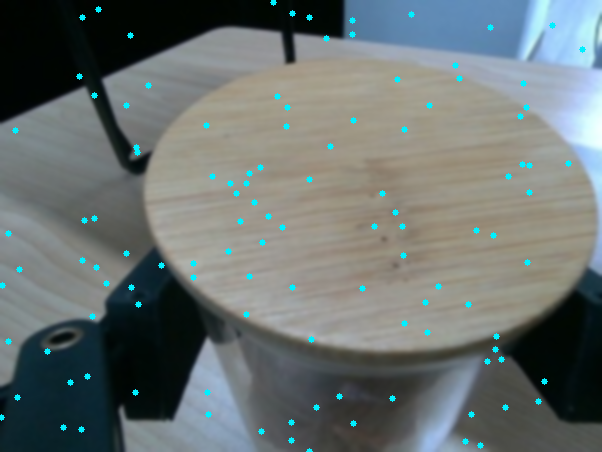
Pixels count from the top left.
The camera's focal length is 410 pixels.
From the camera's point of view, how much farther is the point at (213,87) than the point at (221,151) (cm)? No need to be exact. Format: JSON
{"estimate_cm": 33}
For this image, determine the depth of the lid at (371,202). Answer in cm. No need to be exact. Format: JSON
{"estimate_cm": 6}
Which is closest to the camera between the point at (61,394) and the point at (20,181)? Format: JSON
{"estimate": "point at (61,394)"}
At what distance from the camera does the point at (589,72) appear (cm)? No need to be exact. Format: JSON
{"estimate_cm": 35}
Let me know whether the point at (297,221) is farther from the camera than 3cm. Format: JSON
{"estimate": true}
